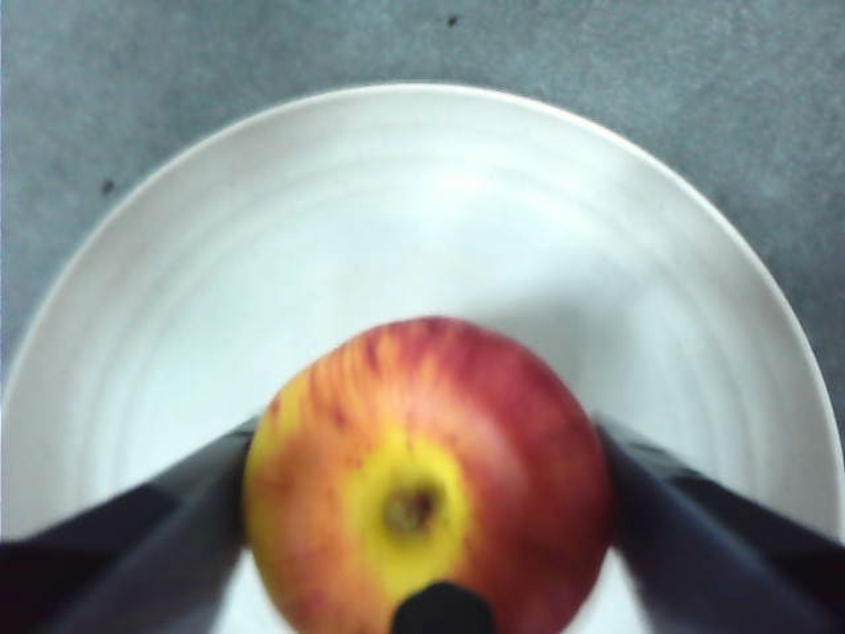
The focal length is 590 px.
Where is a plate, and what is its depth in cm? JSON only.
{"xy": [396, 172], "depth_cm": 16.5}
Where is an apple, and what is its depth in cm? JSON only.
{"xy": [423, 449], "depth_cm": 9.3}
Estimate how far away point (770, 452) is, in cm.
15.1
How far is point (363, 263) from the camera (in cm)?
17.2
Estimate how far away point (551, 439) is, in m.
0.097
